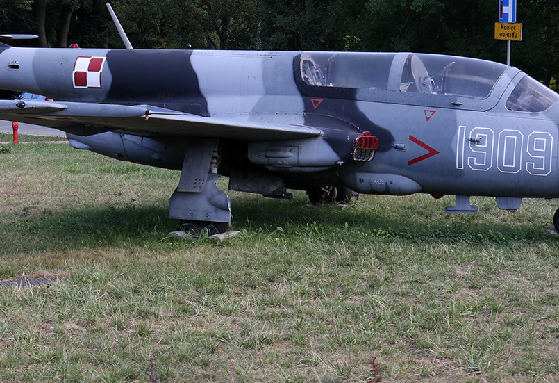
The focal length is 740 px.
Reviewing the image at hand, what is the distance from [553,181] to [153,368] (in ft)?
17.3

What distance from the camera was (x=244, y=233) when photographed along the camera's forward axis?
8977 millimetres

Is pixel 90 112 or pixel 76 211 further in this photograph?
pixel 76 211

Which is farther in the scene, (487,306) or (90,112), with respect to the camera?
(90,112)

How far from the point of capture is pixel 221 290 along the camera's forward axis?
21.8 feet

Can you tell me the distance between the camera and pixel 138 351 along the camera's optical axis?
5.16m

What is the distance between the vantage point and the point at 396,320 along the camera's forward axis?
5736 mm

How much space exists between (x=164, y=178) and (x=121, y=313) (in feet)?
25.9

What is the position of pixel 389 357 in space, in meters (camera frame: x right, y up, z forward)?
(0.73, -1.10, 5.02)

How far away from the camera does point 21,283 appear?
694 cm

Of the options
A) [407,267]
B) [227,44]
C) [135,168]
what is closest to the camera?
[407,267]

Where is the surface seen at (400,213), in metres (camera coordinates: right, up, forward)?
(1.69, -0.30, 10.37)

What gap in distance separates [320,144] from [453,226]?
2.11 metres

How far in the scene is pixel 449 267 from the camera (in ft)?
24.0

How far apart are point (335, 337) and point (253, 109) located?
4.45 meters

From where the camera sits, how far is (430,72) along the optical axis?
867cm

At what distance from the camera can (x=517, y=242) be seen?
8.34 meters

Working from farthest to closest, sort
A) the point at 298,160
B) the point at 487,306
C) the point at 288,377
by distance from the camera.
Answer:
the point at 298,160 → the point at 487,306 → the point at 288,377

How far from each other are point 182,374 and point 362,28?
23.7 metres

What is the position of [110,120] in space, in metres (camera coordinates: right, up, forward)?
(-1.81, 0.76, 7.90)

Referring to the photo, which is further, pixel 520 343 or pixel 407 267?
pixel 407 267

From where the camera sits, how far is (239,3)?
3391 centimetres

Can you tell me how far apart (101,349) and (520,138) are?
512 cm
